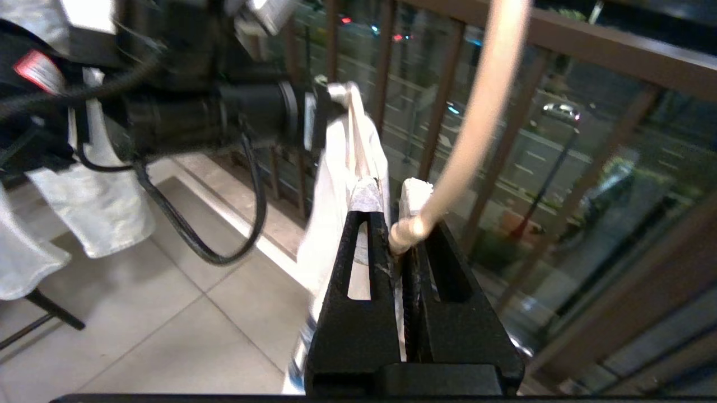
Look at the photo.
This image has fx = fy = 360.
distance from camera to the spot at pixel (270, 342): 124.9 centimetres.
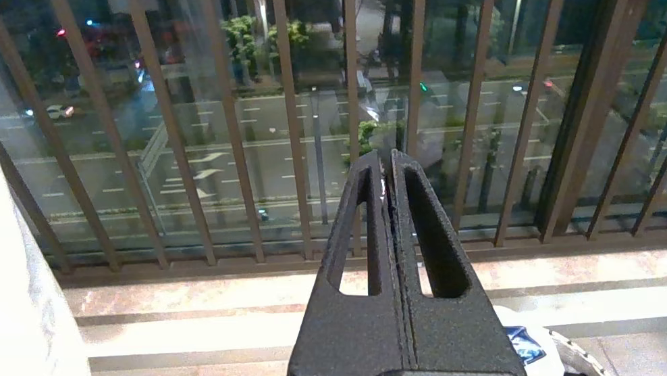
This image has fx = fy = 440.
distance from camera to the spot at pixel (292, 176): 107.2 centimetres.
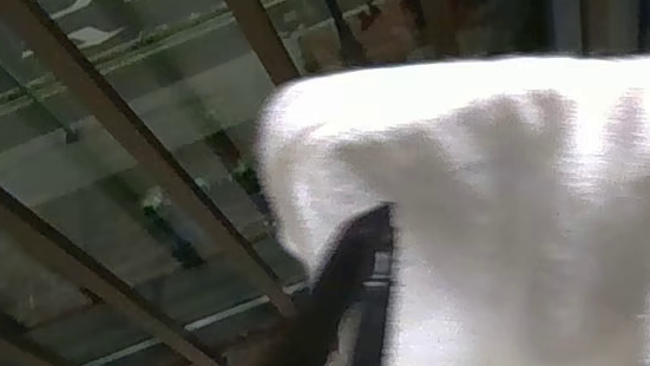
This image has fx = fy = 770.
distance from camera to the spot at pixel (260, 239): 83.3 centimetres.
